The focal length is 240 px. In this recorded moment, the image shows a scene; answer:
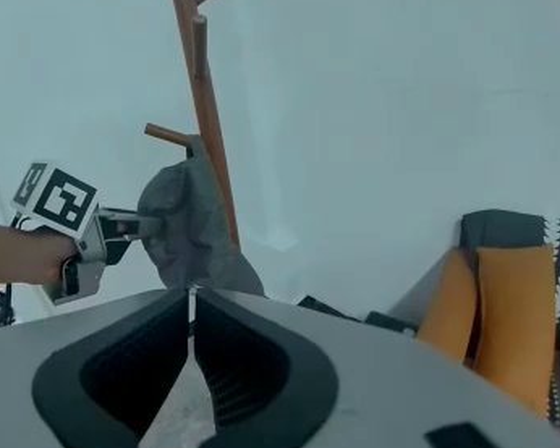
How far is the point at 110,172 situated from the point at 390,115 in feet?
2.664

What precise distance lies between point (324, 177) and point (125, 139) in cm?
65.6

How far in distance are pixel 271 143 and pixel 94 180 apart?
63.1 cm

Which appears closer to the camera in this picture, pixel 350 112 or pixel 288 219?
pixel 350 112

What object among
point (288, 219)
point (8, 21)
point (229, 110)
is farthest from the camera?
point (288, 219)

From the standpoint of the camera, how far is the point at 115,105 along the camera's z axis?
53.4 centimetres

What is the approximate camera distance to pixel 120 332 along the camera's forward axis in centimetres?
6.5

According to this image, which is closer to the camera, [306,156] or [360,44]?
[360,44]

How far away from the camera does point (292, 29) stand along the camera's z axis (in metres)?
0.623

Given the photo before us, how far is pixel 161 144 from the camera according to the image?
680 millimetres

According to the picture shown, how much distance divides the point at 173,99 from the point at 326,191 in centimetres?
60.1

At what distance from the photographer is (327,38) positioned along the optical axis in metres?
0.592

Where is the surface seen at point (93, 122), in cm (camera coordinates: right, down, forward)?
(-50.9, -27.0, 50.1)

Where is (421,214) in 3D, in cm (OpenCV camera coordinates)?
(40.8, -1.4, 71.4)

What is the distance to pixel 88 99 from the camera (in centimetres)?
46.9

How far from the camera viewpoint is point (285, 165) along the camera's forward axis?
0.910m

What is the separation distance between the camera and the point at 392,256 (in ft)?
2.722
